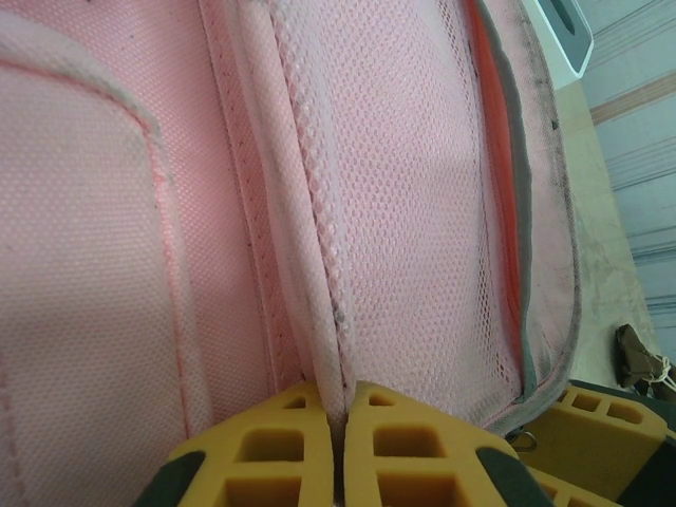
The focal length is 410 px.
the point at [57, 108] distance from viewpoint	8cm.
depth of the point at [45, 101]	8cm.
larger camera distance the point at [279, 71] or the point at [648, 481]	The point at [648, 481].
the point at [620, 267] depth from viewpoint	51cm.
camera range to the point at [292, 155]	8cm.
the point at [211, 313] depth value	9cm.
